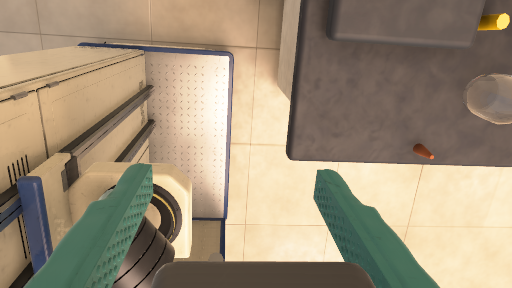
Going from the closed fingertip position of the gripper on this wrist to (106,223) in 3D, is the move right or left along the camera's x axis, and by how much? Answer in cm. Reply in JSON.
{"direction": "left", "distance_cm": 3.9}

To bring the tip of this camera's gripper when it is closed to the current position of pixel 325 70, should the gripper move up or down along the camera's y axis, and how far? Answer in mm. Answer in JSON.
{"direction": "up", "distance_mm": 156}

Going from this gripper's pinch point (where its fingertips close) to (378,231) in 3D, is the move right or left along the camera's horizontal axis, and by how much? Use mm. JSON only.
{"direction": "right", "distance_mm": 53}

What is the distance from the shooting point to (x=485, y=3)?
0.60 m

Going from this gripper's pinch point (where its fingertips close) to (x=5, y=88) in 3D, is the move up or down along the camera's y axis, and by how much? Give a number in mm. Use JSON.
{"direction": "up", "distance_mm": 100}

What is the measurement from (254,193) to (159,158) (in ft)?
1.72

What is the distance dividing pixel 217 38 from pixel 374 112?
37.78 inches

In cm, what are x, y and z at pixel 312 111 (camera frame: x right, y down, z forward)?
(10.9, -6.3, 64.2)

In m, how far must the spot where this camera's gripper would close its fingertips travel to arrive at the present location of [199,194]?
1.37

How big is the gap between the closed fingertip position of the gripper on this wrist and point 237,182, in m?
1.51

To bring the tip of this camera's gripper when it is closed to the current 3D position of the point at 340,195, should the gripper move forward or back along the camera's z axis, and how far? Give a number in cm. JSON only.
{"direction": "back", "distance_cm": 2.5}

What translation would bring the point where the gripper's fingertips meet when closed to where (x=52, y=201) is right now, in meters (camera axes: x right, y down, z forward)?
(-0.297, 0.068, 0.334)

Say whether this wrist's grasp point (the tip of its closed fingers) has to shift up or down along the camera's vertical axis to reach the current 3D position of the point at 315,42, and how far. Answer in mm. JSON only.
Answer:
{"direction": "up", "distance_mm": 202}

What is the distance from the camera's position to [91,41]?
54.98 inches

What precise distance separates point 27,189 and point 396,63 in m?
0.64

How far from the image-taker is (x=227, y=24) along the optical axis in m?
1.42

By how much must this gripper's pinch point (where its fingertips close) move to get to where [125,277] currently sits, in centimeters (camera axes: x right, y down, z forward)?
(-15.7, 15.2, 25.8)

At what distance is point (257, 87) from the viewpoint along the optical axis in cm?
151.7

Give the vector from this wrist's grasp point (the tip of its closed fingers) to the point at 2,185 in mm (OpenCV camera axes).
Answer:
(-342, 39, 295)

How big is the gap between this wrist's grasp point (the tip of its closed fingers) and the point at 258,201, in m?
1.57
